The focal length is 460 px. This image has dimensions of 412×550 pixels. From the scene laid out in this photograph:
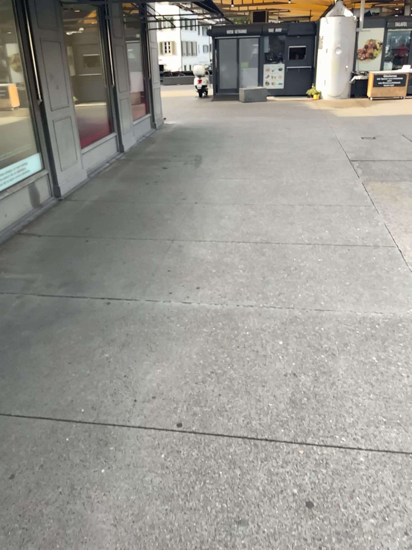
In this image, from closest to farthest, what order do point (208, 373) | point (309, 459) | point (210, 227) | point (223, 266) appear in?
point (309, 459) → point (208, 373) → point (223, 266) → point (210, 227)

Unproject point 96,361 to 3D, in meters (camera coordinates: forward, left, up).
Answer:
(2.44, 0.57, -0.49)

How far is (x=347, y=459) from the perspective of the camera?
180 centimetres

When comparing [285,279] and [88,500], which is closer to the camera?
[88,500]

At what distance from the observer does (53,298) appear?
3.09m

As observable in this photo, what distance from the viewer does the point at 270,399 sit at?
212cm

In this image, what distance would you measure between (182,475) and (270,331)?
3.64 feet

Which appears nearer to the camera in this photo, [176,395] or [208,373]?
[176,395]

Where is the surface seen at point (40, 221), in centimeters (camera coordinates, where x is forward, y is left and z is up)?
(466, 166, 48)

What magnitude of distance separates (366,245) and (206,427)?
2444 mm

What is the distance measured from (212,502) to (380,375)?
1074 mm

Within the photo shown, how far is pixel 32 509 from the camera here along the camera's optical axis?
164cm

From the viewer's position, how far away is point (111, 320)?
282 cm

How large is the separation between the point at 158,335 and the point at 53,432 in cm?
85

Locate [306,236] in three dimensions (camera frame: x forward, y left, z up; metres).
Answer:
(4.02, -0.89, 0.28)

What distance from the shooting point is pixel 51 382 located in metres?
2.28

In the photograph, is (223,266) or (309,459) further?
(223,266)

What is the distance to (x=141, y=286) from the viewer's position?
323 cm

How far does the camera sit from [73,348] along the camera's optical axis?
2.55 metres

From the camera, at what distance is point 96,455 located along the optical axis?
6.05ft

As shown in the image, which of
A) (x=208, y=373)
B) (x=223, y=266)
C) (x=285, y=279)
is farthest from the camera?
(x=223, y=266)

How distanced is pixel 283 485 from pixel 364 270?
2.04 m

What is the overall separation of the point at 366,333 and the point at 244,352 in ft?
2.37
